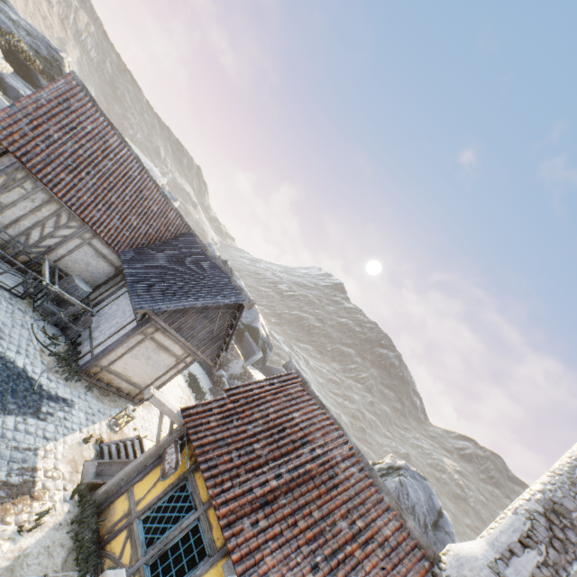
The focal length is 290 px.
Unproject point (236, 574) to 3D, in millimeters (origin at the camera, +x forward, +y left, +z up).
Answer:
(4859, 873, -4821)

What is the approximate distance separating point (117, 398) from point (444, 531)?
14612 millimetres

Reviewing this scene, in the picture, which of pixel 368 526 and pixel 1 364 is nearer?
pixel 368 526

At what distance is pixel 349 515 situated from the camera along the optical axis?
247 inches

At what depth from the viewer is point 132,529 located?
20.5ft

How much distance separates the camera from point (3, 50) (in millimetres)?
21359

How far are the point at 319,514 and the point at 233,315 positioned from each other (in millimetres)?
7484

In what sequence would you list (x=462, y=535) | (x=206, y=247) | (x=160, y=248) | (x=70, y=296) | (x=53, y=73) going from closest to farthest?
(x=70, y=296) < (x=160, y=248) < (x=206, y=247) < (x=53, y=73) < (x=462, y=535)

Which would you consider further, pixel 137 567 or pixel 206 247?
pixel 206 247

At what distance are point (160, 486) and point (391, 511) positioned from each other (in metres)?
5.29

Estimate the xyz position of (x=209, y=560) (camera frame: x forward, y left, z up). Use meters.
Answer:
(5.43, 1.48, -5.11)

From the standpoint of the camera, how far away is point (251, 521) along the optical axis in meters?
5.60

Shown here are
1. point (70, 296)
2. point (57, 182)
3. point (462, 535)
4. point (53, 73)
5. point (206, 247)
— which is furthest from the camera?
point (462, 535)

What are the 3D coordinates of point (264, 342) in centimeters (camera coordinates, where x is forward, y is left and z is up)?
(3195, 265, -594)

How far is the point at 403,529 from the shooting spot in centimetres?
626

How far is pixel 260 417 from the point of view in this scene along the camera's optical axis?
25.2ft

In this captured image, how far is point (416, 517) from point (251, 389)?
953 cm

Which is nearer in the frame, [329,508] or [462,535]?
[329,508]

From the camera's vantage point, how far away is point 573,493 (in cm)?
559

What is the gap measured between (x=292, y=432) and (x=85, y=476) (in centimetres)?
529

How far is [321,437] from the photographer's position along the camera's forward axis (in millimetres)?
7625

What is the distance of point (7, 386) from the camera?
7109 mm

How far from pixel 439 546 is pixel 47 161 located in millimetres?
20748
